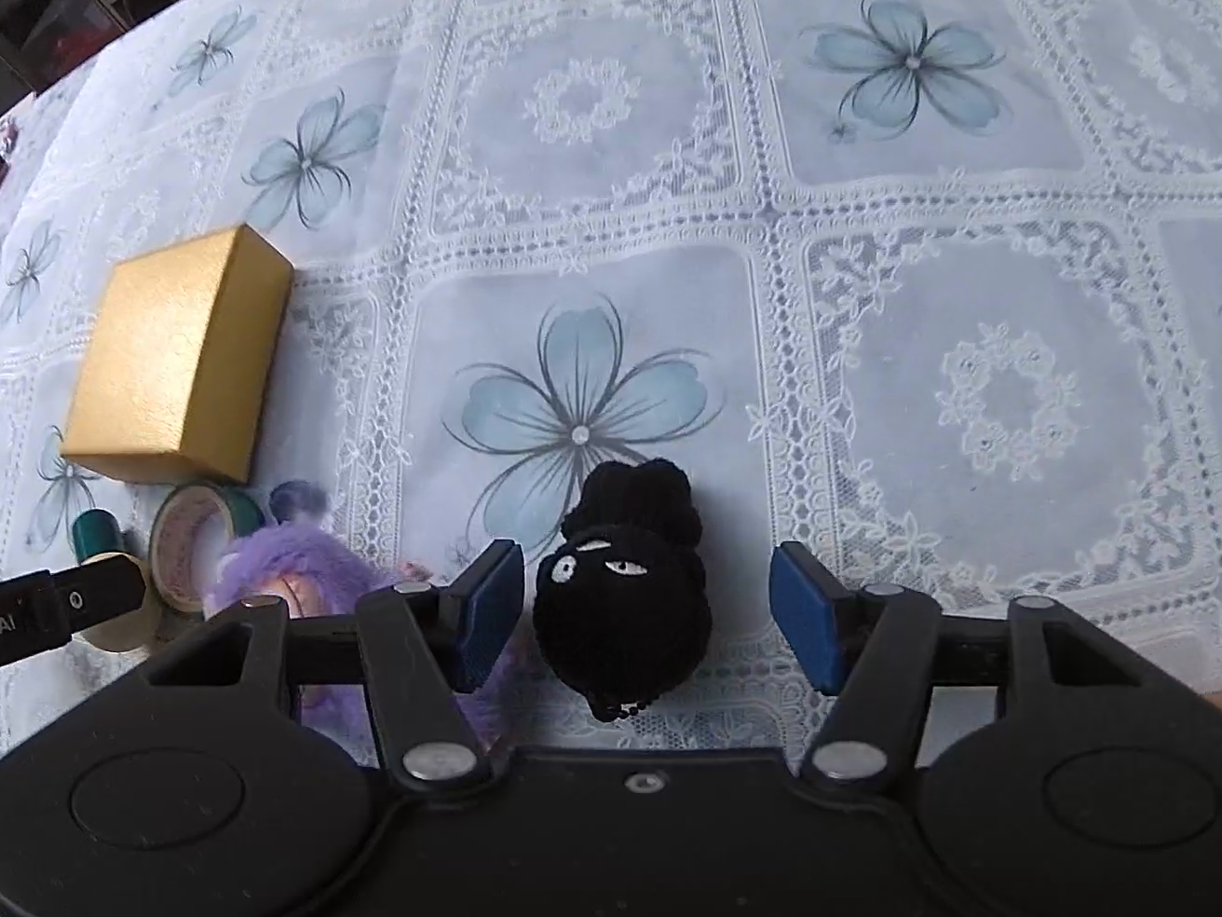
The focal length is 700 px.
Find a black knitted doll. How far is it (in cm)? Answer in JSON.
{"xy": [622, 607], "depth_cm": 14.4}
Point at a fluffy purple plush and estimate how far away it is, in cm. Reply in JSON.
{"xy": [286, 574], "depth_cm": 15.8}
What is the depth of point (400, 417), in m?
0.209
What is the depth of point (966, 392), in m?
0.179
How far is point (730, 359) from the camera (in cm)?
19.6
